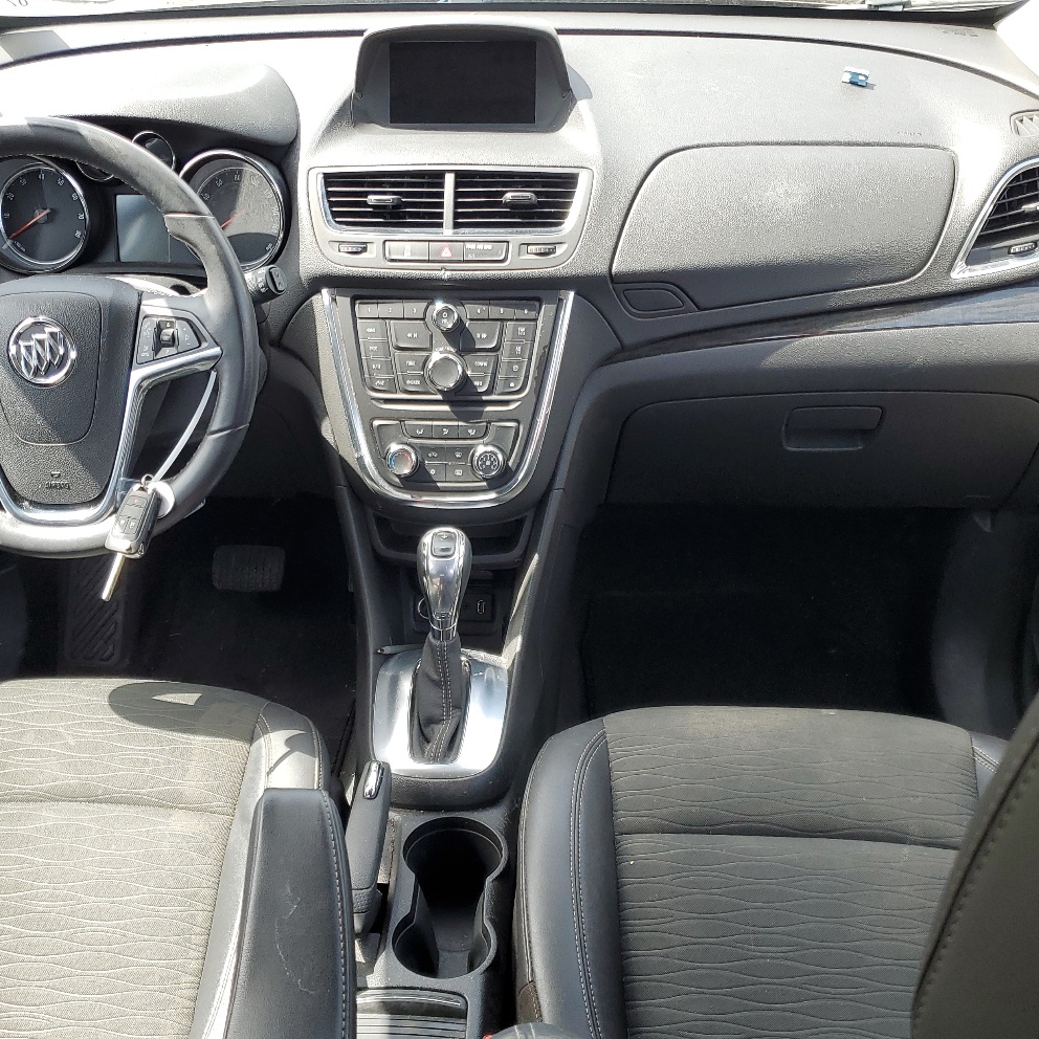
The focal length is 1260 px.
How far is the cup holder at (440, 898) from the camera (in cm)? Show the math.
Edges: (458, 818), (436, 976)
True size ≈ 13.4 cm
Size in pixels = √((458 - 436)² + (976 - 818)²) = 160 px
Depth = focal length · true size / size in pixels = 1260 · 13.4 / 160 = 105.5 cm
